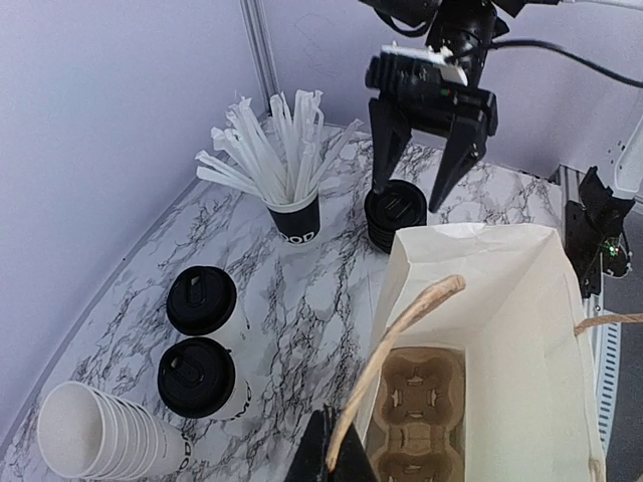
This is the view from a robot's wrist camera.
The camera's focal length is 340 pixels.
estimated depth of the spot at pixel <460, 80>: 22.3 cm
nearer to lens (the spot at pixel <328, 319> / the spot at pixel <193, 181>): The spot at pixel <328, 319>
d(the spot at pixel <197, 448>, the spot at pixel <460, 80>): 49.0 cm
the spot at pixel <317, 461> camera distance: 6.6 cm
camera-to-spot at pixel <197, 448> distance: 36.4 cm
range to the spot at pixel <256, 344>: 44.8 cm
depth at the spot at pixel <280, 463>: 34.8 cm
